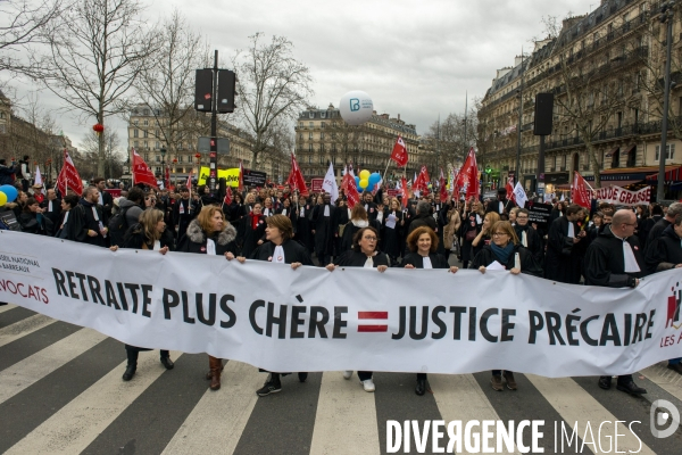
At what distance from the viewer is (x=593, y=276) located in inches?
184

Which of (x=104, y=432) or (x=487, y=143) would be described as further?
(x=487, y=143)

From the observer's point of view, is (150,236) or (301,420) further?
(150,236)

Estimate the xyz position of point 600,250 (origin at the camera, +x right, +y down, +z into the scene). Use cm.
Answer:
(257, 23, 468)

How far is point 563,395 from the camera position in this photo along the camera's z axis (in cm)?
439

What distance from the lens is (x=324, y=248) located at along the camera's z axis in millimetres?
10867

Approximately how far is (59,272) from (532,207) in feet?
24.7

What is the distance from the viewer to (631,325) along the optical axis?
14.2 ft

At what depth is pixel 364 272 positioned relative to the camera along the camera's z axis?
14.0ft

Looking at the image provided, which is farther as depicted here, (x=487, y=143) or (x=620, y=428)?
(x=487, y=143)

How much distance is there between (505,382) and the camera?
4613 millimetres

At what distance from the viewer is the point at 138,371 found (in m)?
4.80

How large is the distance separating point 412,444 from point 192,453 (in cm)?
159

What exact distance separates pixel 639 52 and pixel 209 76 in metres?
35.1

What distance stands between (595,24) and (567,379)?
52190 mm

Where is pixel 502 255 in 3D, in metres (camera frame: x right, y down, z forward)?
(1.63, 0.28, 4.74)

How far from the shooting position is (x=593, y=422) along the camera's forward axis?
3.89 m

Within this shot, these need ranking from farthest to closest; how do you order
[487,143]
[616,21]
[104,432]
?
1. [487,143]
2. [616,21]
3. [104,432]

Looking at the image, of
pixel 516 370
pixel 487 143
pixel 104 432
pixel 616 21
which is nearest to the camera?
pixel 104 432

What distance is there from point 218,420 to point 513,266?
120 inches

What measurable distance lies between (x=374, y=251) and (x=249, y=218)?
5.46 m

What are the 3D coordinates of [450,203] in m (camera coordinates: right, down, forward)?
(3.38, -0.75, 14.54)

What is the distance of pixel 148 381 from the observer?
4.55 metres
